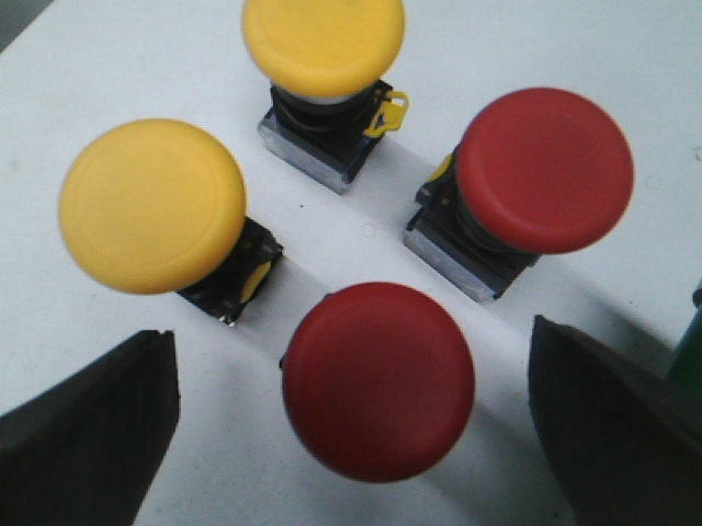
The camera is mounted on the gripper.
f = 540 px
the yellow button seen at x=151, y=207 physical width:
1.5 inches
